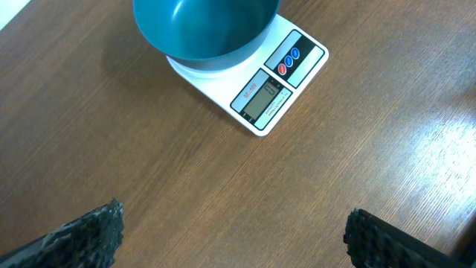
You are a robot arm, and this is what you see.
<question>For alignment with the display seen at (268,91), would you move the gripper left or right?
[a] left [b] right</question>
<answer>b</answer>
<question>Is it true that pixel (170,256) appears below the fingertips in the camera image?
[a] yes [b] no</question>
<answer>a</answer>
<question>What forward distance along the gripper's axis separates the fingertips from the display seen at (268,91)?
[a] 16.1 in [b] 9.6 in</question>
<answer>b</answer>
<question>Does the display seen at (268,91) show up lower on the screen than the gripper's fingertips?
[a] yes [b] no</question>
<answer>b</answer>
